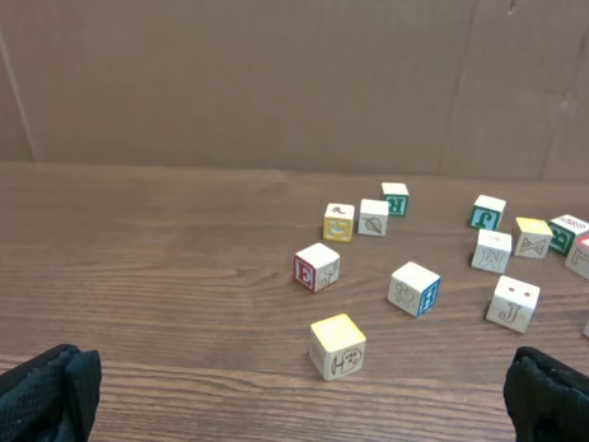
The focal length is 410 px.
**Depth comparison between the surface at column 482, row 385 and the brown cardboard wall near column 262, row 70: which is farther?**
the brown cardboard wall near column 262, row 70

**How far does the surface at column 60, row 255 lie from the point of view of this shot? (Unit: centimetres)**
roughly 41.9 centimetres

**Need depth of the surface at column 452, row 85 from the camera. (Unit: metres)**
roughly 0.556 metres

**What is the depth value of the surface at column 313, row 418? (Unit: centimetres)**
roughly 26.5 centimetres

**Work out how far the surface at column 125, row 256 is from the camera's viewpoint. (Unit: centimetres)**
roughly 41.9 centimetres

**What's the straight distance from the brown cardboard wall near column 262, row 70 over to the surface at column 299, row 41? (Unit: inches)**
roughly 2.5 inches

